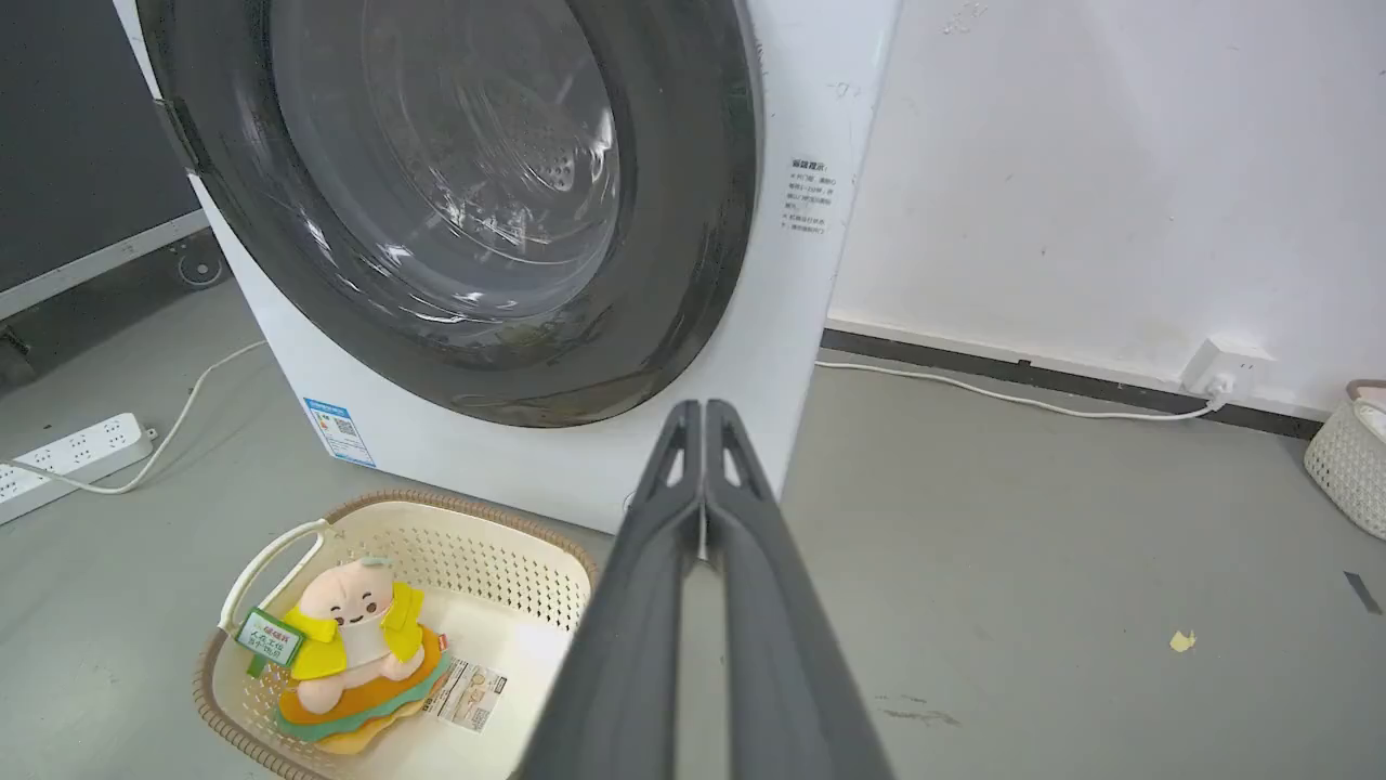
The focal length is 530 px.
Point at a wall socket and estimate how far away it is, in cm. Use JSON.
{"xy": [1229, 359], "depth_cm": 83.8}
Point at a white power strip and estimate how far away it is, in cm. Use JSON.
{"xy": [108, 445], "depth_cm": 73.7}
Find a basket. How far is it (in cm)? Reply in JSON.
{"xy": [502, 575], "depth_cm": 57.3}
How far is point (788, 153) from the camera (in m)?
0.345
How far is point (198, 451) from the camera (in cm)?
77.0
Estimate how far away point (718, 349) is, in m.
0.449
